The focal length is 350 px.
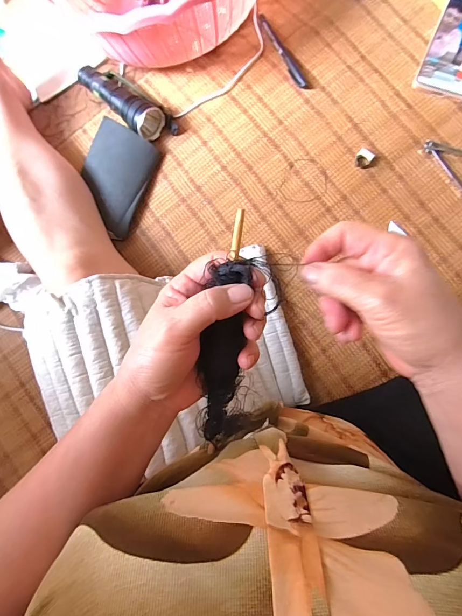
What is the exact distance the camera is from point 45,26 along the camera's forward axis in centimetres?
66.6

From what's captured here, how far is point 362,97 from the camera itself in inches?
19.83

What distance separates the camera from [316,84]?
0.51 metres

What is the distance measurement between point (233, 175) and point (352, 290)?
35.9cm

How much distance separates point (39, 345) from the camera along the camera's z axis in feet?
1.26

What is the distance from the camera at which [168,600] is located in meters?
0.17

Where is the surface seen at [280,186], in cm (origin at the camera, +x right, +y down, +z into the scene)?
(7.1, -17.5, 50.4)

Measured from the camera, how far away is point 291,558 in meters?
0.18

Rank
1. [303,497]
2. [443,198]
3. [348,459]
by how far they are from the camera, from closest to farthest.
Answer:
[303,497], [348,459], [443,198]

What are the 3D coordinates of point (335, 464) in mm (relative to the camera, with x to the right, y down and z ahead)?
(76, 113, 253)

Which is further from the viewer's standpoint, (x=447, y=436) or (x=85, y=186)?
(x=85, y=186)

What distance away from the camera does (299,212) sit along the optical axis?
499 mm

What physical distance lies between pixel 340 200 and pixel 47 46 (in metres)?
0.63

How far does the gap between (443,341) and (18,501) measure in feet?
0.95

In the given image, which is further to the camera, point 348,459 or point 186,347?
point 348,459

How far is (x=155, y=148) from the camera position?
1.710ft

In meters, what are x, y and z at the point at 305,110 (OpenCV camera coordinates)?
(0.107, -0.286, 0.508)

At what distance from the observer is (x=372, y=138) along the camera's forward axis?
0.50 m

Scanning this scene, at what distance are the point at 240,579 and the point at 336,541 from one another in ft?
0.18

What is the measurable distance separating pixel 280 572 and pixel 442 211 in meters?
0.48

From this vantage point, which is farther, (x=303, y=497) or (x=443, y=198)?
(x=443, y=198)

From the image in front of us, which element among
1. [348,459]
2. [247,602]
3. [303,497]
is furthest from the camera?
[348,459]

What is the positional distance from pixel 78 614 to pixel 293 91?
600 millimetres
